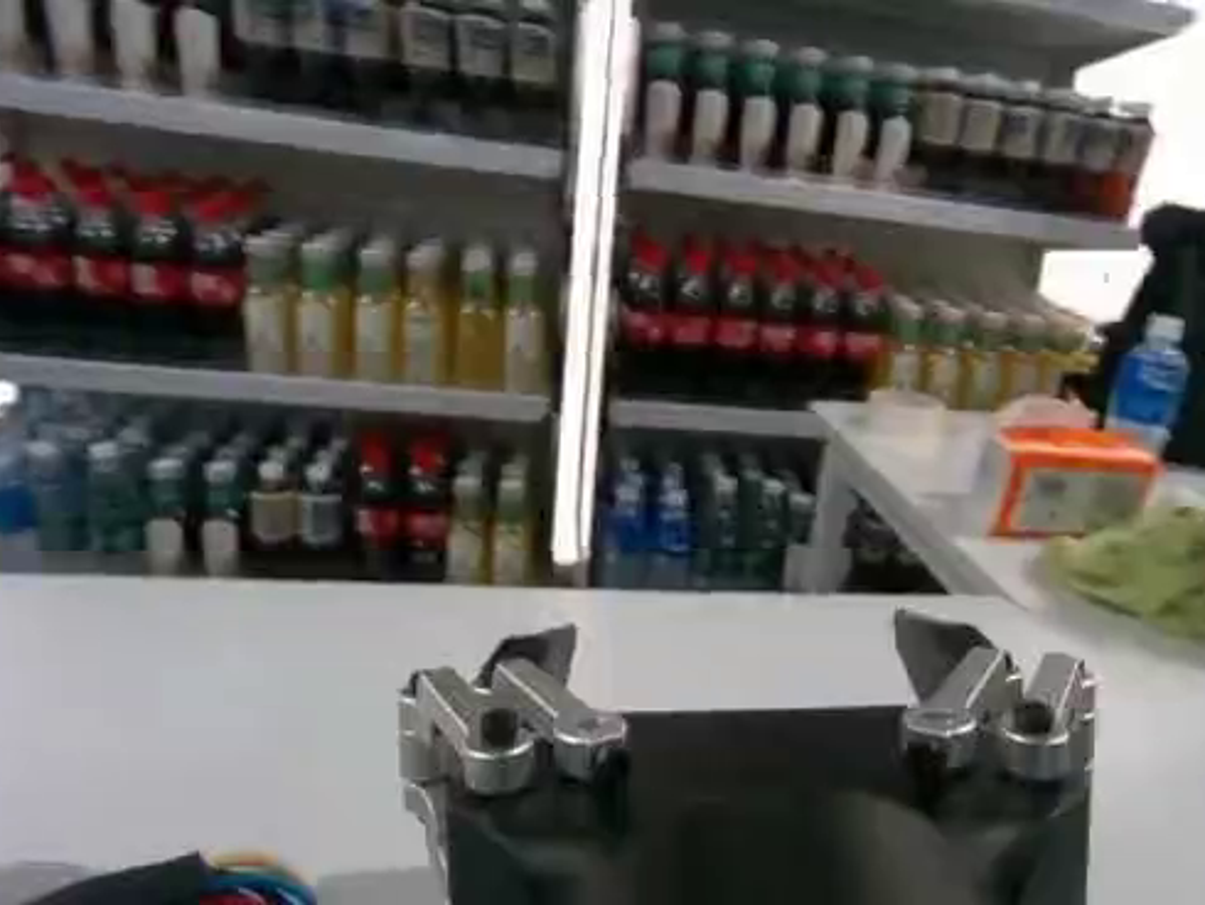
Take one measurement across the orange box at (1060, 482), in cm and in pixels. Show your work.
True size ≈ 16.1 cm
Endpoints: (975, 482), (1152, 482)
Apparent size = 1152 - 975 = 177 px
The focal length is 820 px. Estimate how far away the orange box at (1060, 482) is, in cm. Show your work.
Depth = focal length · true size / apparent size = 820 · 16.1 / 177 = 74.6 cm
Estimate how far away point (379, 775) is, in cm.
36.7
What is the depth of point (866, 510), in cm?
142.8
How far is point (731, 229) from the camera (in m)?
1.536
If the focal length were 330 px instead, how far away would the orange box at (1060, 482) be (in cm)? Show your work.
Depth = focal length · true size / apparent size = 330 · 16.1 / 177 = 30.0 cm
